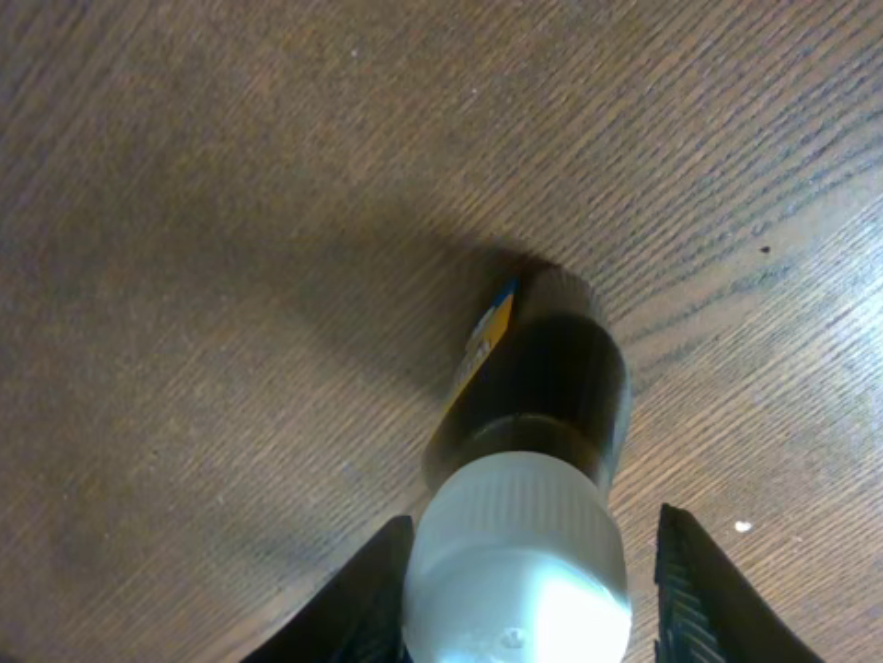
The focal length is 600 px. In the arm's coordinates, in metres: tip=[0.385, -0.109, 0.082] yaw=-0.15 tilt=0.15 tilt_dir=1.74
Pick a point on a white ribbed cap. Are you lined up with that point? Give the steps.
White ribbed cap: at (516, 597)
Spot straight below the gripper: (529, 360)
Offset right in the picture ≈ 0.001 m
Offset up in the picture ≈ 0.010 m (as if seen from straight overhead; perspective puts the point's pixel below the landing spot)
Picture right, in the arm's axes = (cos(yaw), sin(yaw)) = (cos(-0.15), sin(-0.15)) = (0.989, -0.149)
Picture up, in the arm's axes = (-sin(yaw), cos(yaw)) = (0.149, 0.989)
Move = offset right · picture right + offset up · picture up = 0.001 · (0.989, -0.149) + 0.010 · (0.149, 0.989) = (0.002, 0.010) m
Goal = tip + move = (0.385, -0.109) + (0.002, 0.010) = (0.387, -0.099) m
Distance to move = √(0.002² + 0.010²) = 0.010 m
Lined up (within 0.02 m)? 0.010 < 0.02, so yes
